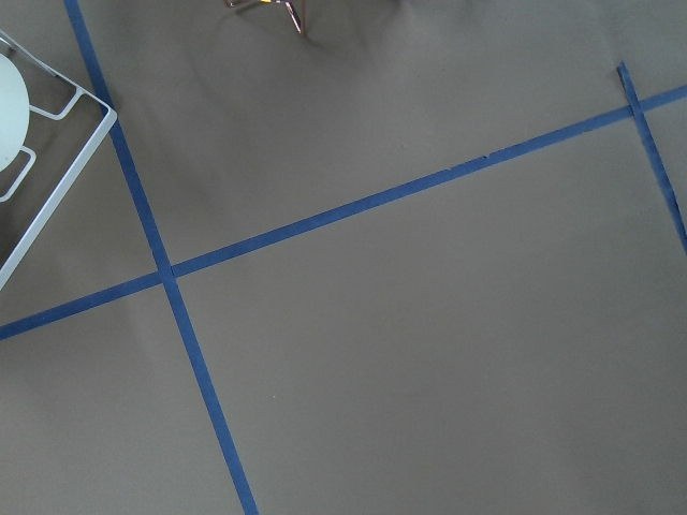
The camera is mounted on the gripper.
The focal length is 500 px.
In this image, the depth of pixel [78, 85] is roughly 380 mm.
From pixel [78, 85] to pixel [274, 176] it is 163 mm.
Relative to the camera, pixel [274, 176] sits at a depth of 390 mm.
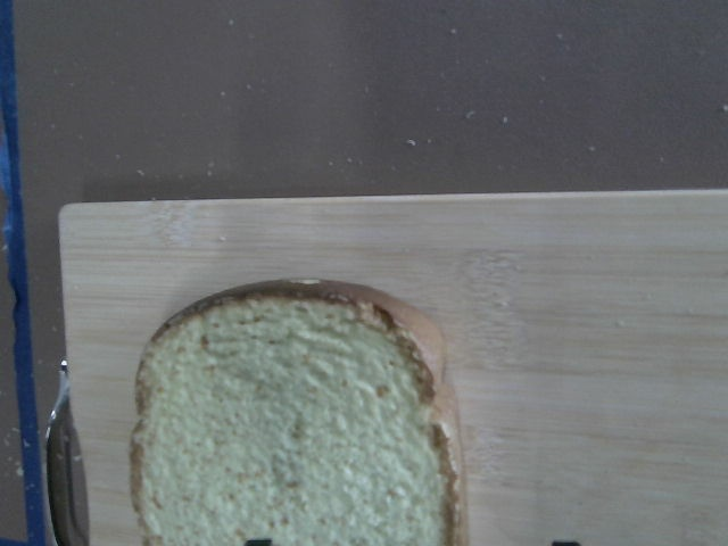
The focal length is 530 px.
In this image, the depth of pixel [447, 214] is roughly 168 mm.
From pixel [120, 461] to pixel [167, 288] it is 73 mm.
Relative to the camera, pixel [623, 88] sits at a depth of 166 mm.
